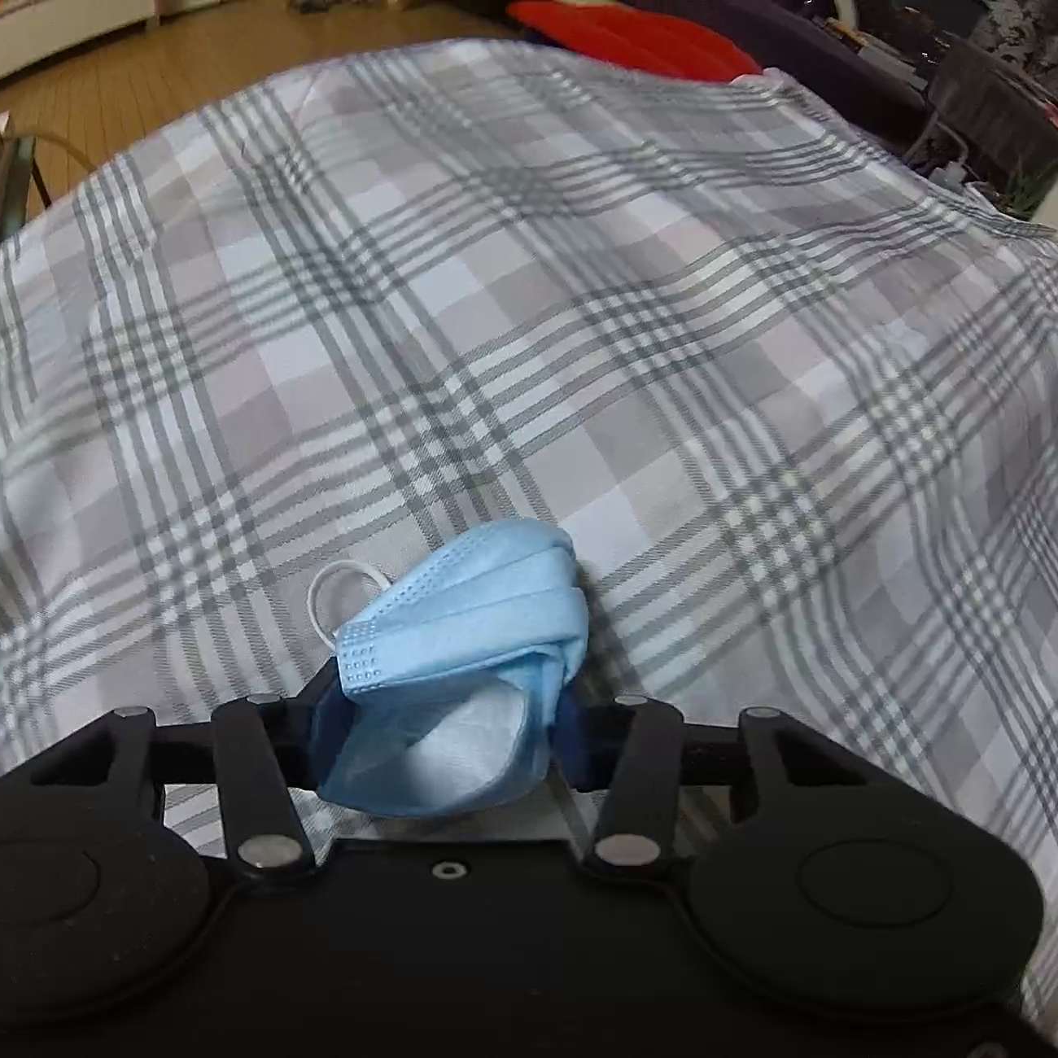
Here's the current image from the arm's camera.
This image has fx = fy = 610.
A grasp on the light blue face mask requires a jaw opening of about 5.2 cm.
